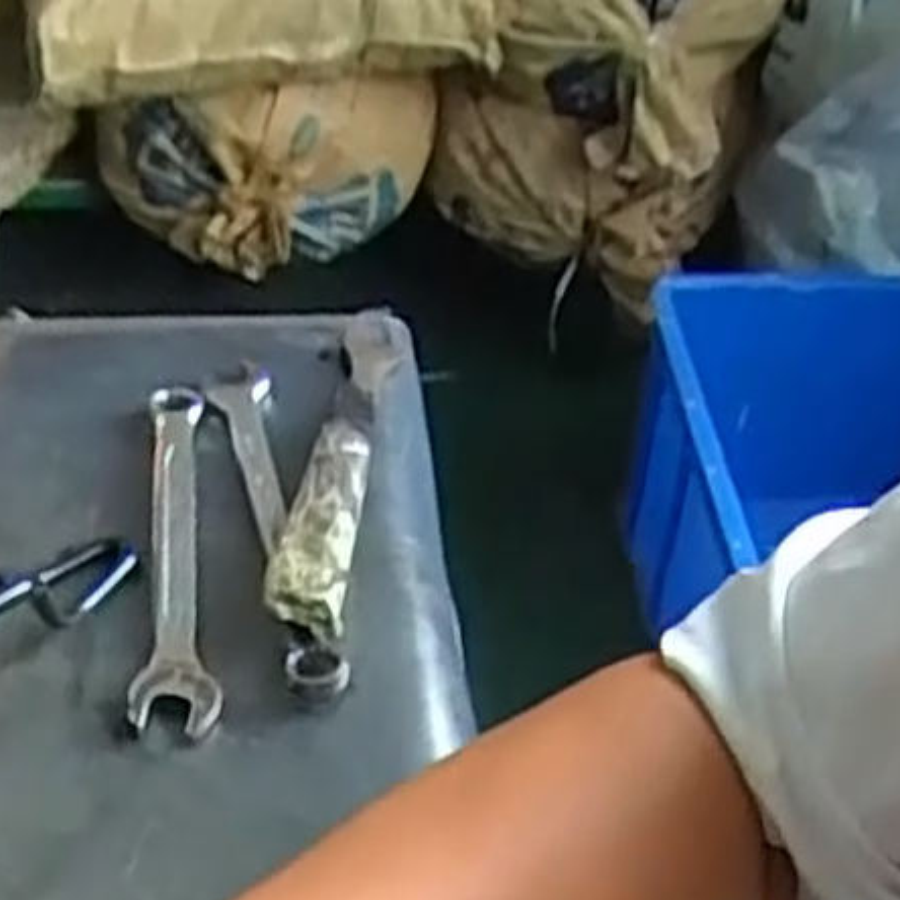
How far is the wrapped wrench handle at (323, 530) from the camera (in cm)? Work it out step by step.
Edge pixels: (336, 416), (301, 629)
True size across the view ≈ 7.3 cm
Apparent size = √((336 - 301)² + (629 - 416)²) = 216 px
Focal length ≈ 1500 px
Depth = focal length · true size / apparent size = 1500 · 7.3 / 216 = 50.7 cm
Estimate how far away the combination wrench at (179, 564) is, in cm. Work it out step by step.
Edge pixels: (170, 387), (143, 733)
True size across the view ≈ 11.7 cm
Apparent size = √((170 - 143)² + (733 - 387)²) = 347 px
Depth = focal length · true size / apparent size = 1500 · 11.7 / 347 = 50.6 cm
